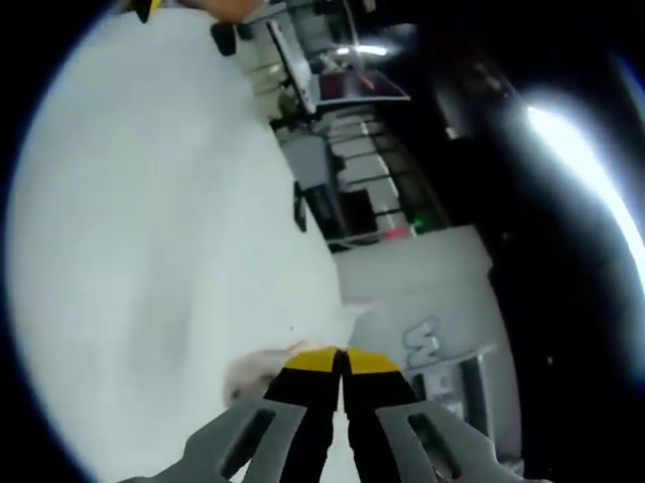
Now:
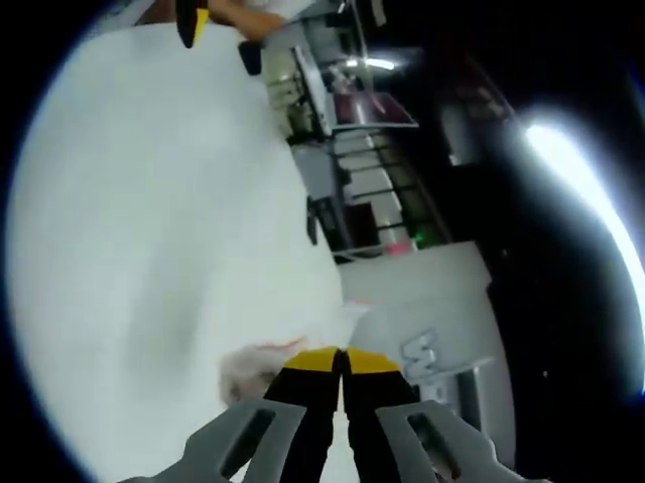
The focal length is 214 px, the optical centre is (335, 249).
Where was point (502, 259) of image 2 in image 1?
[502, 243]
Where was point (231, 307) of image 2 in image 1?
[192, 308]
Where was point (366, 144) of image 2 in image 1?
[360, 131]
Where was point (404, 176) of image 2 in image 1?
[400, 162]
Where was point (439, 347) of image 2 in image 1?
[442, 335]
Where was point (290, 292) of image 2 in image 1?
[273, 286]
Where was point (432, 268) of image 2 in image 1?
[432, 253]
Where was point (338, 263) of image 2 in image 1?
[333, 251]
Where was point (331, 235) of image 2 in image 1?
[325, 223]
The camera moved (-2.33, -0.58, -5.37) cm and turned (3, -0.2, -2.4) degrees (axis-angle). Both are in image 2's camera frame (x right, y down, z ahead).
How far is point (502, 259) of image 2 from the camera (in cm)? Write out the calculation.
Same point in image 1: (502, 243)
Lens distortion: too large to triangulate
Estimated depth ≈ 229.6 cm
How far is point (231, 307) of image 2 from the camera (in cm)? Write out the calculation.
Same point in image 1: (192, 308)
Lens distortion: too large to triangulate
Estimated depth ≈ 22.7 cm
